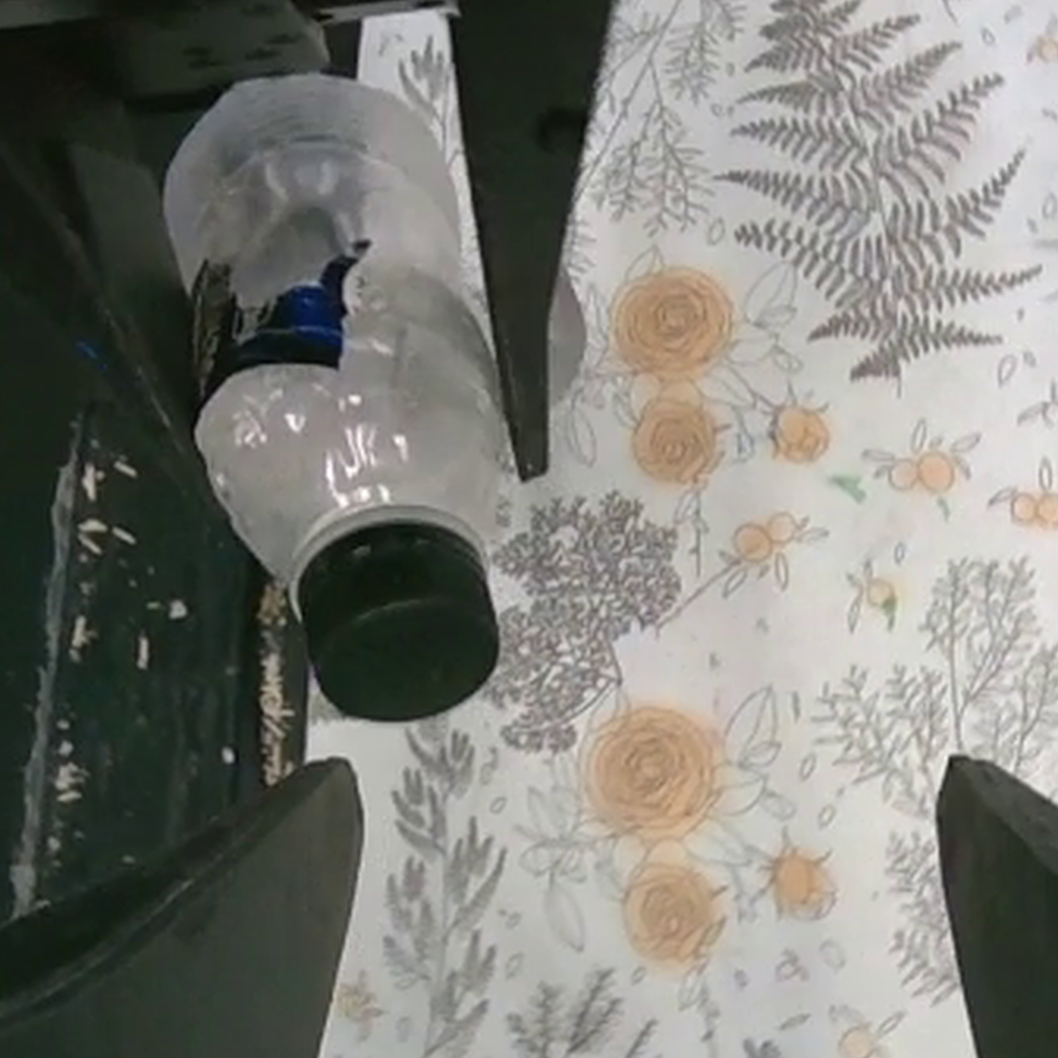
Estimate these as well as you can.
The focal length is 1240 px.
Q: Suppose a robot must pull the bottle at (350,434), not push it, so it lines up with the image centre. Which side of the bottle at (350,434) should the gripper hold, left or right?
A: right
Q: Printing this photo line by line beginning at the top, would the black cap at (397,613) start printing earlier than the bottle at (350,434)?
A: no
